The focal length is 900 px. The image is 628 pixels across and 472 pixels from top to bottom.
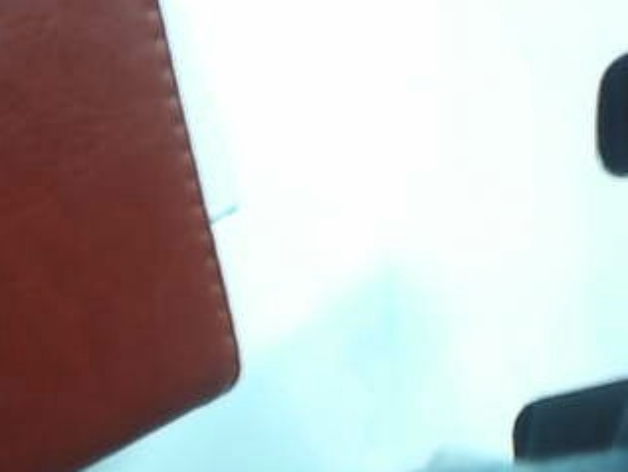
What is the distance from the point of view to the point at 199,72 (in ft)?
0.666

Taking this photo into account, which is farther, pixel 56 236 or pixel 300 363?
pixel 300 363

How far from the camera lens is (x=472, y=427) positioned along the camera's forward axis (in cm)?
29.0

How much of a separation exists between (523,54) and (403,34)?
0.085 metres

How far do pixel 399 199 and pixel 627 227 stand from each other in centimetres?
19.9

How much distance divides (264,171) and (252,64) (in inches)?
1.00

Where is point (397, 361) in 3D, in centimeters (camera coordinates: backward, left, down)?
(-25.8, -2.4, 3.7)

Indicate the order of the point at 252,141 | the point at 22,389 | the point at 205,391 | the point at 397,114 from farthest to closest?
1. the point at 397,114
2. the point at 252,141
3. the point at 205,391
4. the point at 22,389

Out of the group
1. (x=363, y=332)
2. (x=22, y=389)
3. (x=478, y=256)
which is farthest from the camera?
(x=478, y=256)

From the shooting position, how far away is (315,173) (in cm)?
23.4

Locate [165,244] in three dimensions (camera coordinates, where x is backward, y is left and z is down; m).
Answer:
(-0.132, 0.022, 0.001)

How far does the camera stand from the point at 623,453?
5.39 inches

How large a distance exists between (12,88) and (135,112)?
1.9cm

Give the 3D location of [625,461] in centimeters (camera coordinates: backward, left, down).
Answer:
(-13.6, -4.8, 3.5)

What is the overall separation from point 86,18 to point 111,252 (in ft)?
0.102

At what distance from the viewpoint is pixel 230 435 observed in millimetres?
203

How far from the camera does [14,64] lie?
11.4 cm

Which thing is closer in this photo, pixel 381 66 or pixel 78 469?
pixel 78 469

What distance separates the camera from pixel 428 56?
0.283 metres

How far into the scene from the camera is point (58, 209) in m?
0.118

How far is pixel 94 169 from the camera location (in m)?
0.123

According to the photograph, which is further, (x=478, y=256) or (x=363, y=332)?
(x=478, y=256)
